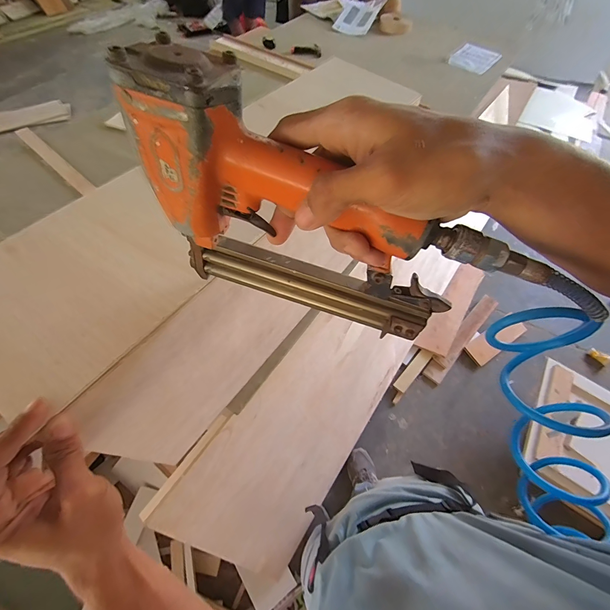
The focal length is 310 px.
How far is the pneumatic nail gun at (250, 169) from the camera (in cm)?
21.8
